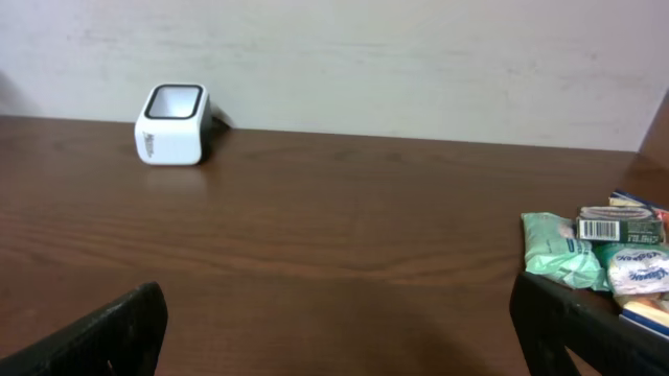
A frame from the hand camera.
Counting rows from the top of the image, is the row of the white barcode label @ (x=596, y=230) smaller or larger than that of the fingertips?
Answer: The row number is smaller for the white barcode label @ (x=596, y=230).
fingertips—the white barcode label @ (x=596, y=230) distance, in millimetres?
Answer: Measured from the fingertips, the white barcode label @ (x=596, y=230) is 356mm away.
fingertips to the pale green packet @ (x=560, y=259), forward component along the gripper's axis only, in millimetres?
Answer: The forward offset of the pale green packet @ (x=560, y=259) from the gripper's fingertips along the gripper's axis is 193mm.
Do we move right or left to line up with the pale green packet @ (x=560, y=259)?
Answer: Compared with the jaws, the pale green packet @ (x=560, y=259) is off to the right.
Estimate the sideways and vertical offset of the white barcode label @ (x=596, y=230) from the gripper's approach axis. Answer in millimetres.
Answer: Aligning the claw with the white barcode label @ (x=596, y=230) in the gripper frame takes 262mm right and 107mm down.
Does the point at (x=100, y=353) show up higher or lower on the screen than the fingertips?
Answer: In the 2D image, the point at (x=100, y=353) appears lower than the fingertips.
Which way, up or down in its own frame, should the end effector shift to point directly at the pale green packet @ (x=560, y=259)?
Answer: For pointing at the pale green packet @ (x=560, y=259), the required vertical shift in the end effector's frame is down.
